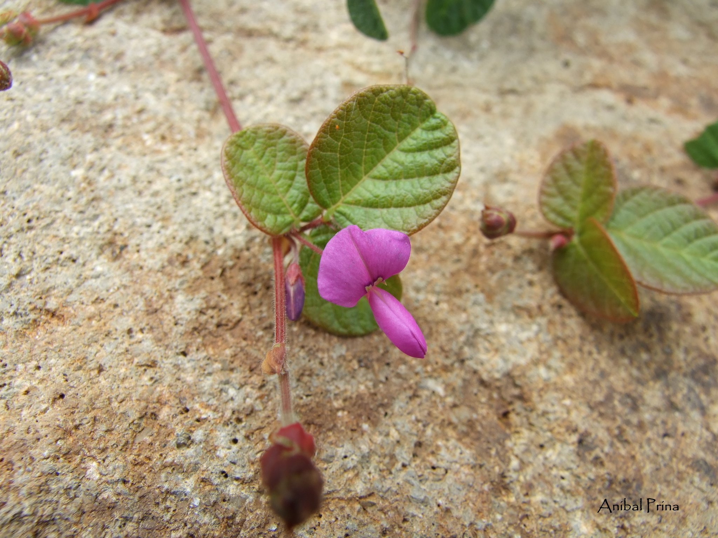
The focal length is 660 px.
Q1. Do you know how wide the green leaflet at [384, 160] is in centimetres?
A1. roughly 1.2 centimetres

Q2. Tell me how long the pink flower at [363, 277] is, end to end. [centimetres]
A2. roughly 1.1 centimetres

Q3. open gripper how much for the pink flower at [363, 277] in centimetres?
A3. roughly 0.7 centimetres

